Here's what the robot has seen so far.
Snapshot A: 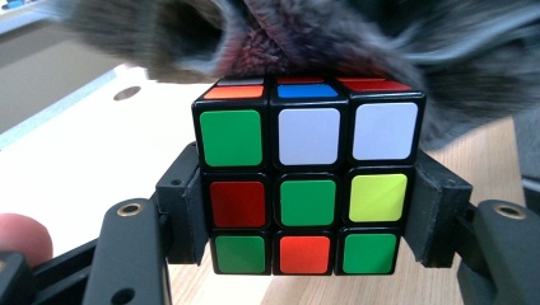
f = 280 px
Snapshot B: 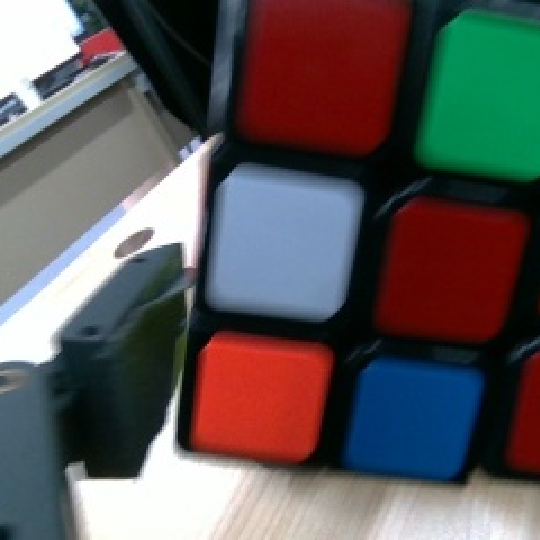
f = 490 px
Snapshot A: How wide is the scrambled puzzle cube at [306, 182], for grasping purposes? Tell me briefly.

I'd say 0.061 metres.

